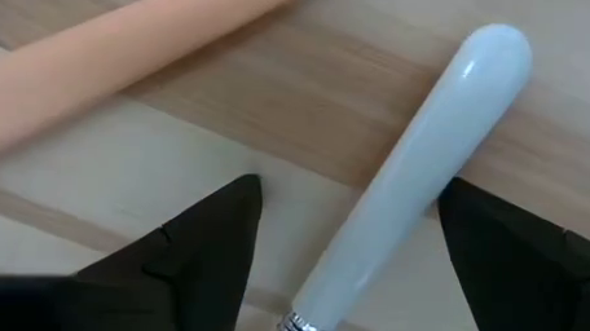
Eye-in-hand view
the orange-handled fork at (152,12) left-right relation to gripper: Left.
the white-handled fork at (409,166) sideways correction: 1.1 cm to the right.
